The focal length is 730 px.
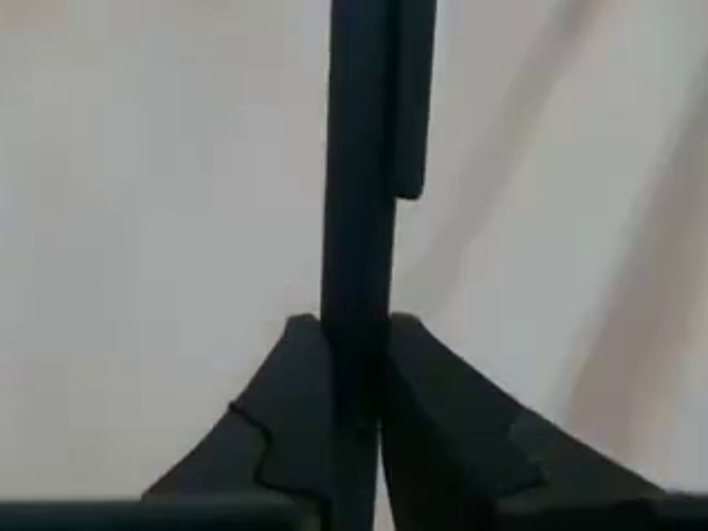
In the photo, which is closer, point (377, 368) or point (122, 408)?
point (377, 368)

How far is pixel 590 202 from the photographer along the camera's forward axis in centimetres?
21.7

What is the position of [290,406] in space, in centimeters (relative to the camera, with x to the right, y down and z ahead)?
(-0.7, 1.5, 7.6)

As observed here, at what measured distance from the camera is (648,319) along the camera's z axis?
0.211 meters

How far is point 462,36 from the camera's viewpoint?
22.3 cm

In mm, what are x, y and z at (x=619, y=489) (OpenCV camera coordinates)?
(22, 19, 63)

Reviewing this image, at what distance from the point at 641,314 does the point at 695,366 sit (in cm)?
2.0

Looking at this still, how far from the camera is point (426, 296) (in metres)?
0.203

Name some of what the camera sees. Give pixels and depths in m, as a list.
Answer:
- black pen [368, 110]: 0.092 m

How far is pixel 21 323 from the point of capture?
0.608 ft

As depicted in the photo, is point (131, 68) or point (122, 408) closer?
point (122, 408)

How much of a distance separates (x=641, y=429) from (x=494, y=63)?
0.368ft

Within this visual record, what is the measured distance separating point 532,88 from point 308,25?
70mm

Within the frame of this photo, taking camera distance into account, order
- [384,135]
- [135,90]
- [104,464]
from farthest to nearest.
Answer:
1. [135,90]
2. [104,464]
3. [384,135]

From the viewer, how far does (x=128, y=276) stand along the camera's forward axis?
19.2cm

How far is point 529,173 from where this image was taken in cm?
21.6

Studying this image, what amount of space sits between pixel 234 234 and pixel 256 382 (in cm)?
12.0

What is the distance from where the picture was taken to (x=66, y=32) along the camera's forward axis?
205 millimetres
